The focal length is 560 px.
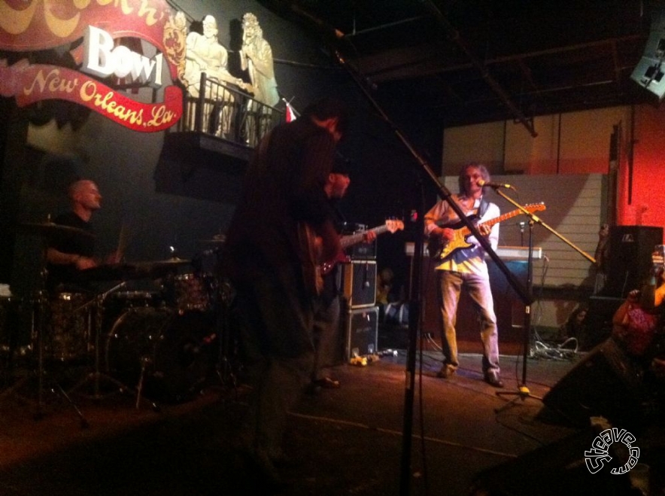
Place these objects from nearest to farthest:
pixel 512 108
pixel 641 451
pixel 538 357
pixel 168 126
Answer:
pixel 641 451 < pixel 168 126 < pixel 538 357 < pixel 512 108

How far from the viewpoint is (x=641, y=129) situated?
8.98 meters

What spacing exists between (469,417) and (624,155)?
700cm

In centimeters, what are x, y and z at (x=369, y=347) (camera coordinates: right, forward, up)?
(39, 583, -104)

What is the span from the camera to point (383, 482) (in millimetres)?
2535

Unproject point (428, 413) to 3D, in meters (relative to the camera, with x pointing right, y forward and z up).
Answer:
(0.65, 3.78, -1.13)

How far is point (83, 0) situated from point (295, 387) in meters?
3.81

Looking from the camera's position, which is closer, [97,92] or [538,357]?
[97,92]

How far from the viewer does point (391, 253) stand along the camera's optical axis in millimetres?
9867

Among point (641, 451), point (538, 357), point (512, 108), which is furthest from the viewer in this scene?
point (512, 108)

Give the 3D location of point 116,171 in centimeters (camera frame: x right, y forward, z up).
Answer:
(-205, 529, 73)

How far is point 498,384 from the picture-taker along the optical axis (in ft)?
15.3

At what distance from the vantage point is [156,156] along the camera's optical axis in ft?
18.6

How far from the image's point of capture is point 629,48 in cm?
761

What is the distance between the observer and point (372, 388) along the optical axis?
4.47m

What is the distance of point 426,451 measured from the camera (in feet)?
9.82

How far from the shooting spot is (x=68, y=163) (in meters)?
4.81

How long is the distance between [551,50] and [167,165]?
4.69 m

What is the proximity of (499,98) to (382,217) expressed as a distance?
271 centimetres

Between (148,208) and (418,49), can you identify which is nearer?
(148,208)

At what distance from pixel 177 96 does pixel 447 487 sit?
435 cm

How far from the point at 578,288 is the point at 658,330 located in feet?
16.5
